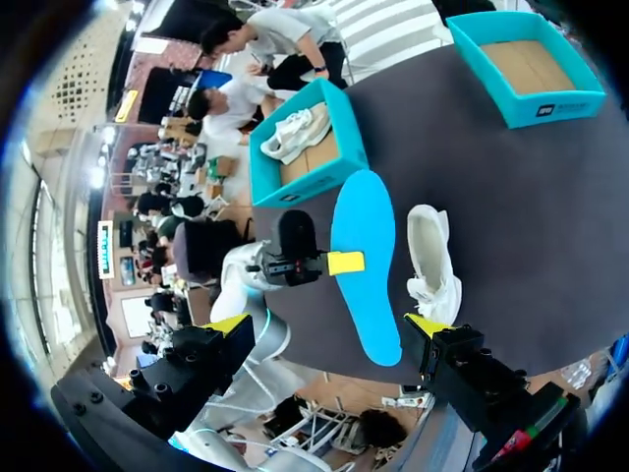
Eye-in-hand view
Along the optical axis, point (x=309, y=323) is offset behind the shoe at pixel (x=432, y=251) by 340 mm.
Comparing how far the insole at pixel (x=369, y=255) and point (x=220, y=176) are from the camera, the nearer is the insole at pixel (x=369, y=255).
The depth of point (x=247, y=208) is 2130 mm.
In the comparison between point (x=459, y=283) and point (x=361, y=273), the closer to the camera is point (x=361, y=273).
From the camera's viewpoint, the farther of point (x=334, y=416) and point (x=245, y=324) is point (x=334, y=416).
